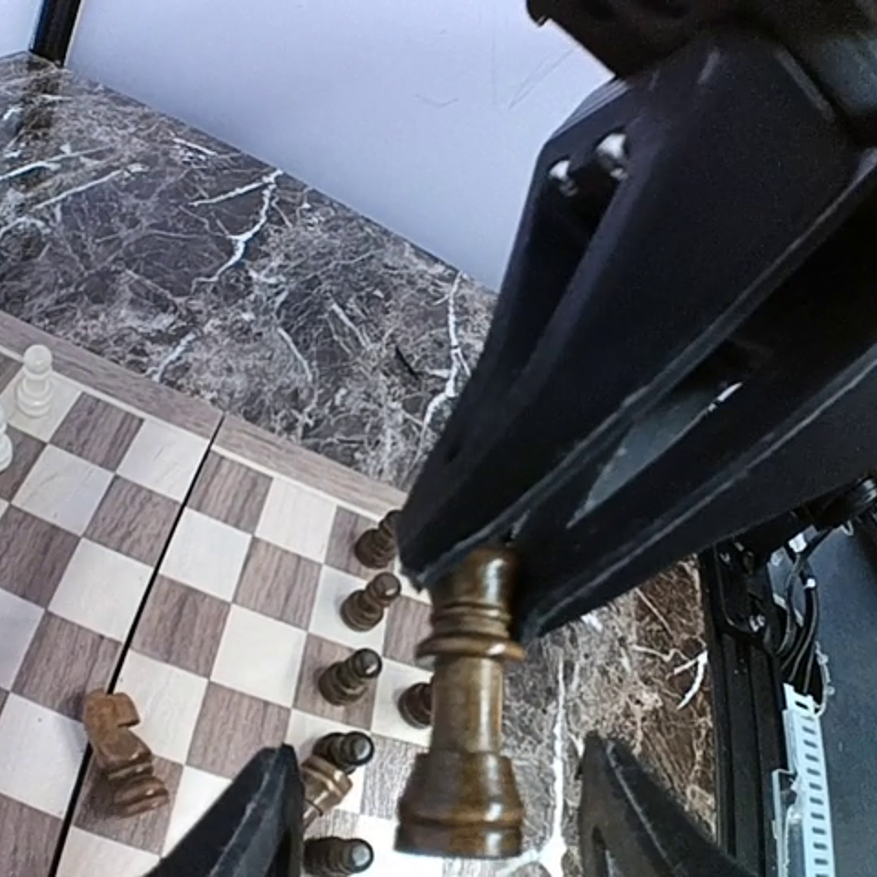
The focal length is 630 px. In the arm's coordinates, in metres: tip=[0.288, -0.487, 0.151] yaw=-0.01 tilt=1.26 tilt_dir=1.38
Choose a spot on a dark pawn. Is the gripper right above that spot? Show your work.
Dark pawn: pixel (342, 684)
Spot straight below the gripper: (441, 774)
Offset right in the picture ~ 0.017 m, ignoring height (the point only appears left of the landing spot because of the viewpoint)
Offset up in the picture ~ 0.058 m
Picture right, in the arm's axes = (cos(yaw), sin(yaw)) = (cos(-0.01), sin(-0.01)) = (1.000, -0.010)
Picture up, in the arm's axes = (-sin(yaw), cos(yaw)) = (0.010, 1.000)
Move = offset right * picture right + offset up * picture up = 0.017 * (1.000, -0.010) + 0.058 * (0.010, 1.000) = (0.018, 0.058) m
Target = tip + move = (0.288, -0.487) + (0.018, 0.058) = (0.306, -0.429) m
Distance to move = sqrt(0.018**2 + 0.058**2) = 0.061 m
Lined up (within 0.02 m)? 0.061 >= 0.02, so no
